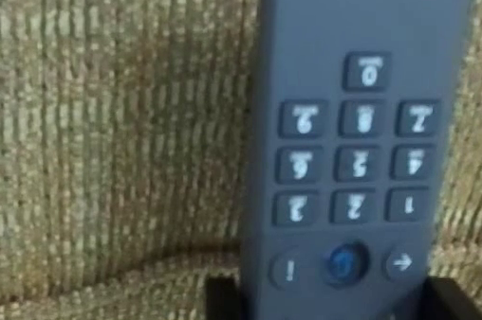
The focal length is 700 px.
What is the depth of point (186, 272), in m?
0.193
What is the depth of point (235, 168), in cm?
18.3
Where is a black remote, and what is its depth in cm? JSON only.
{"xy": [364, 5], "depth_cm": 13.6}
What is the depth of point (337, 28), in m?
0.136
